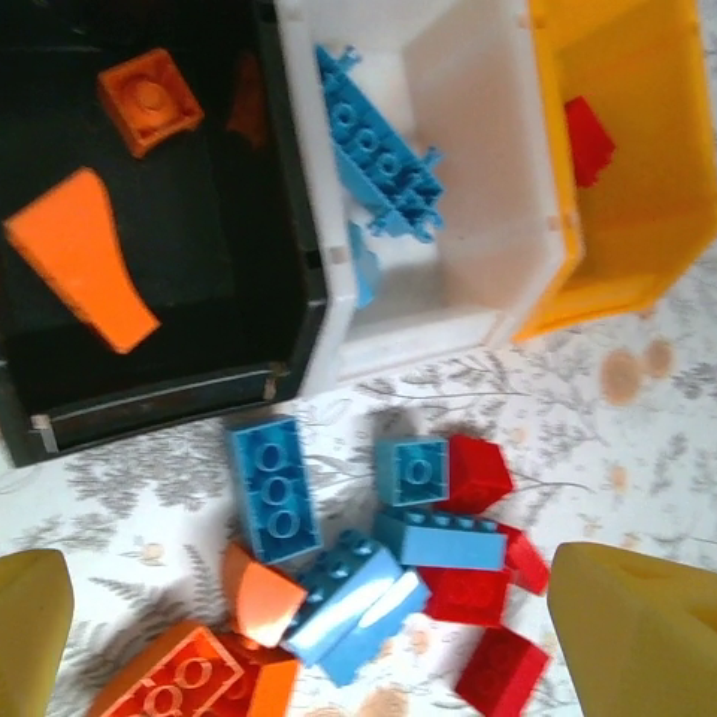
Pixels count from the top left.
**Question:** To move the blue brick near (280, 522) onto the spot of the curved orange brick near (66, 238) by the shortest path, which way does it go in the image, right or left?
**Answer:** left

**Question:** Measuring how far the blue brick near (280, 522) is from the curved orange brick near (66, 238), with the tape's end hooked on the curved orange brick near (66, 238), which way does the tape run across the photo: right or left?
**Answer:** right

